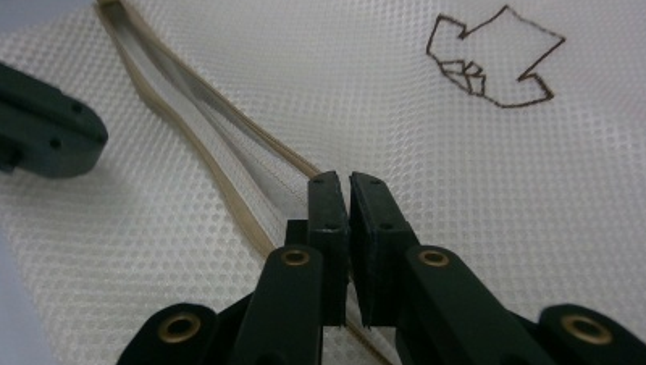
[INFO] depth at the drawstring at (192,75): 14.9 centimetres.
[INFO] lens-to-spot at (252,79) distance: 14.9 centimetres.
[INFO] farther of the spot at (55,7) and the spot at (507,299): The spot at (55,7).
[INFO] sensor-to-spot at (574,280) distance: 11.2 centimetres.
